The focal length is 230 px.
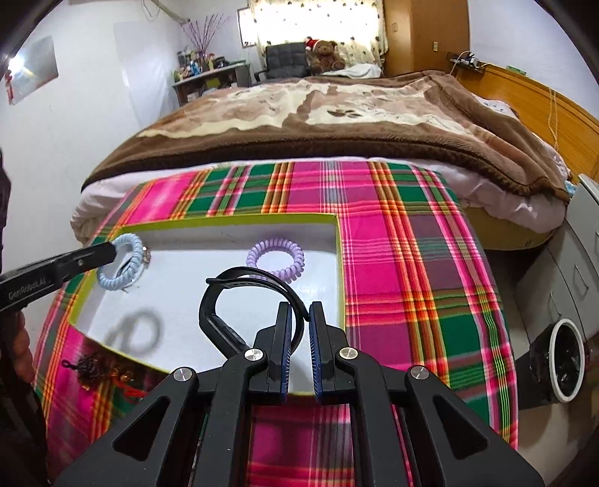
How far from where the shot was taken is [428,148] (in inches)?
15.25

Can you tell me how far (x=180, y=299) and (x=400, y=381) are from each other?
0.651ft

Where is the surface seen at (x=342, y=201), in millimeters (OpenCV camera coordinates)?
(54, -60, 270)

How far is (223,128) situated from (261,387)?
79.4cm

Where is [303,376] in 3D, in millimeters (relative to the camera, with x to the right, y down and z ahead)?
(4, 88, 146)

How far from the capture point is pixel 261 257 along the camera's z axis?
0.722 ft

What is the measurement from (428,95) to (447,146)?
39.96 inches

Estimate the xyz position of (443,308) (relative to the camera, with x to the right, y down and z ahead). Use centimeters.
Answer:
(12.4, 4.8, 16.4)

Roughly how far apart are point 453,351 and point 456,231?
138 mm

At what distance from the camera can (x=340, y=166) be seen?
12.58 inches

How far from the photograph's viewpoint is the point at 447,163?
391mm

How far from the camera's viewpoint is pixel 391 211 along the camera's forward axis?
24.5 cm

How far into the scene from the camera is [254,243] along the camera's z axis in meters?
0.230

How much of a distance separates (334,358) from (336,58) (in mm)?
2569

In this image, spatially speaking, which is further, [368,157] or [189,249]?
[368,157]

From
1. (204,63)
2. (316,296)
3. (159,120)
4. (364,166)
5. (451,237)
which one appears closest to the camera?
(316,296)

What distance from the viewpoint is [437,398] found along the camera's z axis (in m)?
0.049

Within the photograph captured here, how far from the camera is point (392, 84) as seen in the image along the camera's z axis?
3.903 feet

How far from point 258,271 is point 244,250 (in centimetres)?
10.0

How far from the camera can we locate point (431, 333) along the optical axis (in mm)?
152

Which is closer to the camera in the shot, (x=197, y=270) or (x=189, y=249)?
(x=197, y=270)

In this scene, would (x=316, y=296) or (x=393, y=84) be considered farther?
(x=393, y=84)

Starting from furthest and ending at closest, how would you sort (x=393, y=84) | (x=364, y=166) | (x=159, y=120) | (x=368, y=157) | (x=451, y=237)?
(x=393, y=84) > (x=159, y=120) > (x=368, y=157) > (x=364, y=166) > (x=451, y=237)
